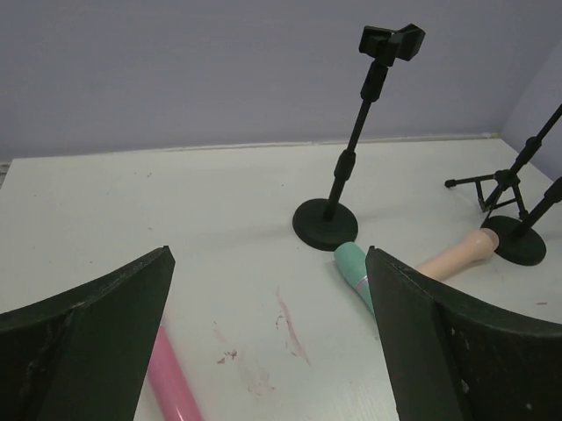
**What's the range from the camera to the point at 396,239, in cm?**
Roughly 58.5 cm from the viewpoint.

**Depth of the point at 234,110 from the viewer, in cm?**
Somewhere near 67.0 cm.

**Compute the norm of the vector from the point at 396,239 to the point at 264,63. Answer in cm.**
The distance is about 39.0 cm.

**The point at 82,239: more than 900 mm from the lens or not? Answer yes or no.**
No

